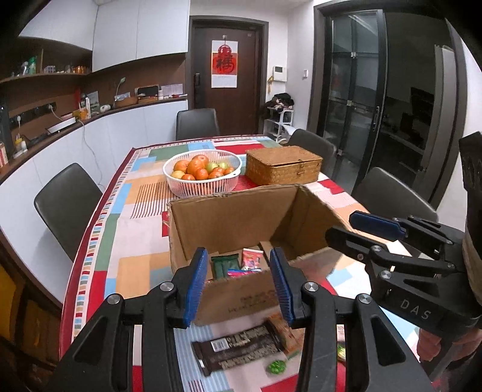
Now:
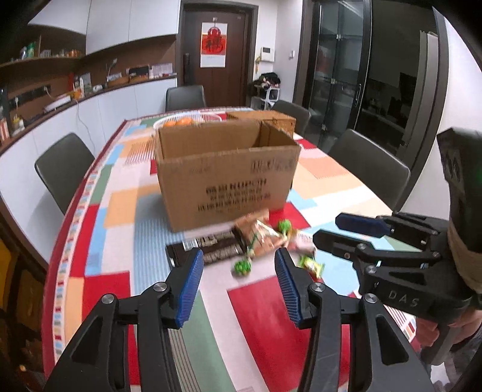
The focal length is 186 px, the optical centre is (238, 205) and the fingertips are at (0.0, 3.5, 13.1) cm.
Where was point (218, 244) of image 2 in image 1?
[251, 344]
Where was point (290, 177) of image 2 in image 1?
[332, 265]
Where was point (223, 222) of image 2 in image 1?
[254, 313]
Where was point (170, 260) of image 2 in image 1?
[198, 361]
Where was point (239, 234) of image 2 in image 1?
[273, 330]
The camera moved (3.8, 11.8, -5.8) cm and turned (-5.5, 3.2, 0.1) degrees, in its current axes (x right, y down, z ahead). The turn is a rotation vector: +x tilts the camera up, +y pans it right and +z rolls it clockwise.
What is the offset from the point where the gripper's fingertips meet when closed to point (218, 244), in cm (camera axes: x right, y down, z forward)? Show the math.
In image 1: (251, 344)
Lens distortion: too large to triangulate
Estimated depth ≈ 29.1 cm
Right of the camera ≈ -3.2 cm
Down from the camera ≈ 6.3 cm
Offset = (right, down, depth) - fingertips = (-3.2, 6.3, 29.1) - (0.0, 3.5, 13.1) = (-3.2, 2.8, 16.0) cm
Between the fingers? no
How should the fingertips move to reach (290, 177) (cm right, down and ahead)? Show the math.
In image 1: (332, 265)
Lens distortion: too large to triangulate
Estimated depth ≈ 31.9 cm
Right of the camera ≈ 9.2 cm
Down from the camera ≈ -5.0 cm
Offset = (right, down, depth) - fingertips = (9.2, -5.0, 31.9) - (0.0, 3.5, 13.1) = (9.2, -8.5, 18.8) cm
Between the fingers? no
